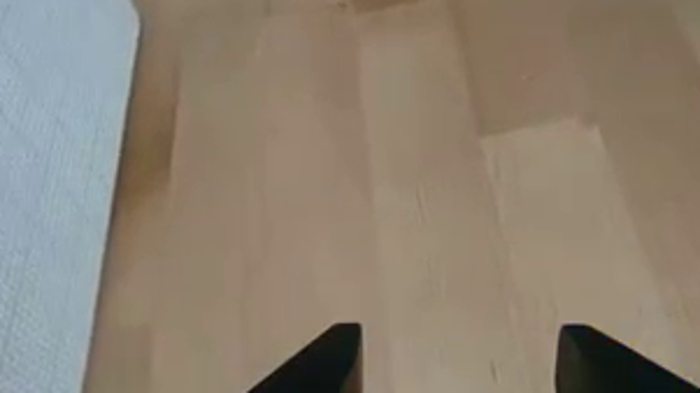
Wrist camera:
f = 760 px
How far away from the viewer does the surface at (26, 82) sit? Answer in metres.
0.300 m
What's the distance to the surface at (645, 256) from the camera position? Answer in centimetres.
27.5 cm
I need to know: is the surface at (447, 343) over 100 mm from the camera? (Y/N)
Y
